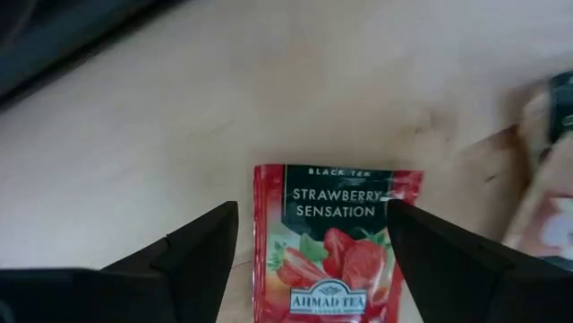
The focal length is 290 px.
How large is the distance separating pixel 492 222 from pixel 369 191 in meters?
0.06

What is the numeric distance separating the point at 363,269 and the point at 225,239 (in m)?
0.06

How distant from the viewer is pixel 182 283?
0.205 ft

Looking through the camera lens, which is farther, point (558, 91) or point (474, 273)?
point (558, 91)

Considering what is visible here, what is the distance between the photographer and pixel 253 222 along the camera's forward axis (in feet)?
0.39

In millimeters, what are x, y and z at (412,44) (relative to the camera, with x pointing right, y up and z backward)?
(44, 42, -102)

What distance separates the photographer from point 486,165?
114mm

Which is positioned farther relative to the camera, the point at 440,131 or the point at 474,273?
the point at 440,131

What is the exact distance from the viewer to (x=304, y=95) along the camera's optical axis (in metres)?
0.11

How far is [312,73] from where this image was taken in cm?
10.4

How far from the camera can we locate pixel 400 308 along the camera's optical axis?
13.1 centimetres

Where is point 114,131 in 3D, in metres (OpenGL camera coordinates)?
(-0.066, 0.012, -0.109)

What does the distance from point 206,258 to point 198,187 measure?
4.5cm

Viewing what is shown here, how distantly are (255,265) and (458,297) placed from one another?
7.6 cm

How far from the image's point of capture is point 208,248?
7.6 cm

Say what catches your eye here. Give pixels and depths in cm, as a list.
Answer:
- red strawberry sachet [333, 238]: 11.6 cm

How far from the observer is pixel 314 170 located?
0.360ft
